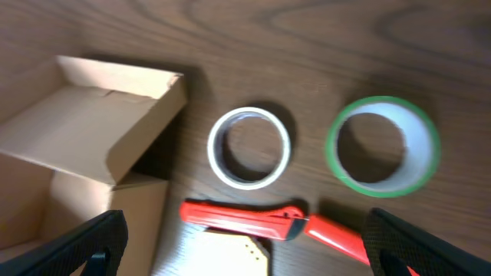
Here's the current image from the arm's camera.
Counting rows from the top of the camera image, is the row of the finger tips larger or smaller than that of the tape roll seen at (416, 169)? Larger
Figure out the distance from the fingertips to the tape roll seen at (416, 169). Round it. About 0.21 meters
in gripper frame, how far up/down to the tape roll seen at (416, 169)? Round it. 0.05 meters down
